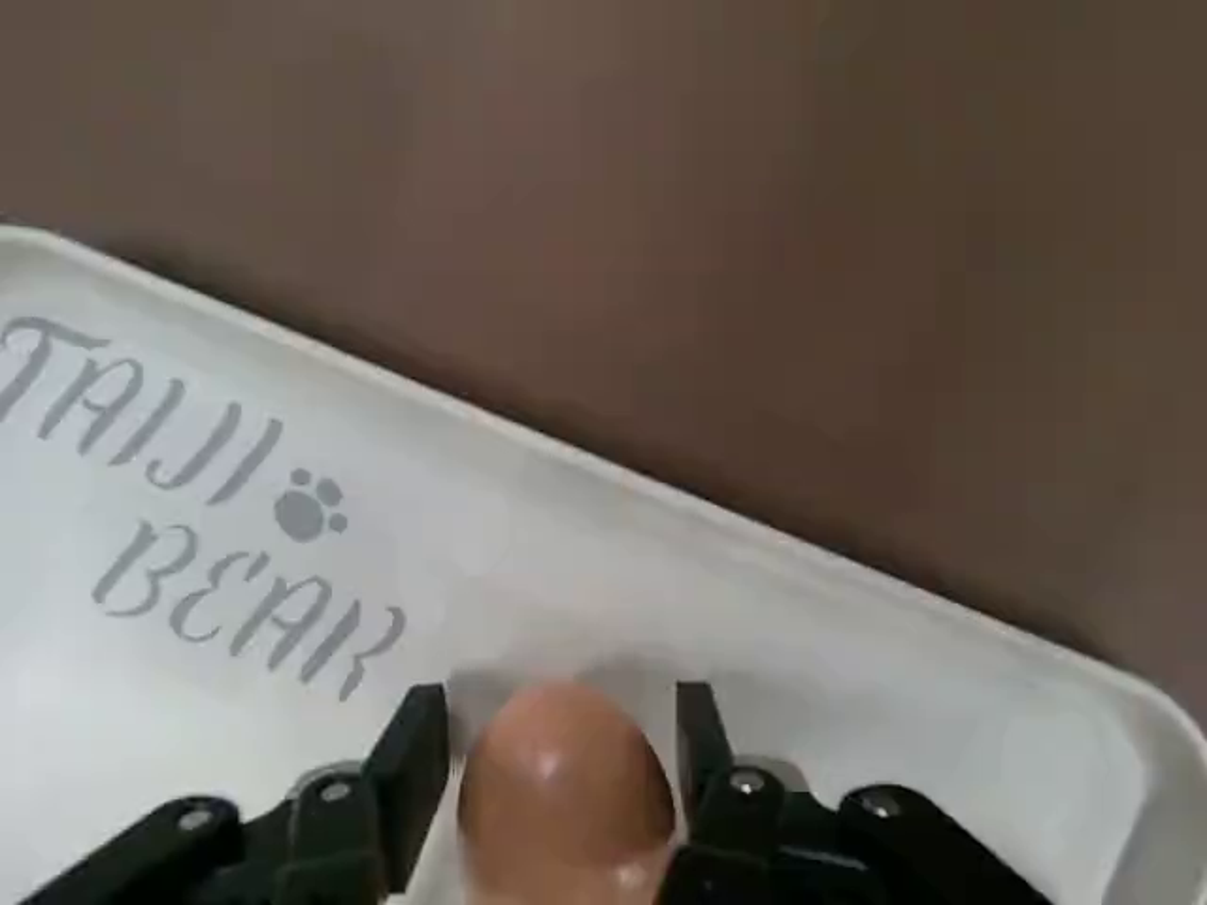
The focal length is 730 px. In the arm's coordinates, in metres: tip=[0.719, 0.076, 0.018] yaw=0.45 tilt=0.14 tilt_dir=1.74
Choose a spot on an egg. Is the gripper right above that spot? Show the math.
Egg: pixel (562, 806)
Spot straight below the gripper: (565, 711)
Offset right in the picture: about 0.000 m
Offset up in the picture: about -0.008 m
Picture right, in the arm's axes = (cos(yaw), sin(yaw)) = (cos(0.45), sin(0.45)) = (0.900, 0.435)
Picture up, in the arm's axes = (-sin(yaw), cos(yaw)) = (-0.435, 0.900)
Move = offset right * picture right + offset up * picture up = 0.000 * (0.900, 0.435) + (-0.008) * (-0.435, 0.900) = (0.003, -0.007) m
Goal = tip + move = (0.719, 0.076) + (0.003, -0.007) = (0.722, 0.069) m
Distance to move = sqrt(0.003^2 + (-0.007)^2) = 0.008 m
Lined up (within 0.02 m)? 0.008 < 0.02, so yes
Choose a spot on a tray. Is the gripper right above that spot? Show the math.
Tray: pixel (261, 532)
Spot straight below the gripper: (565, 711)
Offset right in the picture: about -0.067 m
Offset up in the picture: about 0.038 m
Picture right, in the arm's axes = (cos(yaw), sin(yaw)) = (cos(0.45), sin(0.45)) = (0.900, 0.435)
Picture up, in the arm's axes = (-sin(yaw), cos(yaw)) = (-0.435, 0.900)
Move = offset right * picture right + offset up * picture up = -0.067 * (0.900, 0.435) + 0.038 * (-0.435, 0.900) = (-0.077, 0.005) m
Goal = tip + move = (0.719, 0.076) + (-0.077, 0.005) = (0.642, 0.081) m
Distance to move = sqrt((-0.077)^2 + 0.005^2) = 0.077 m
Lined up (within 0.02 m)? 0.077 >= 0.02, so no
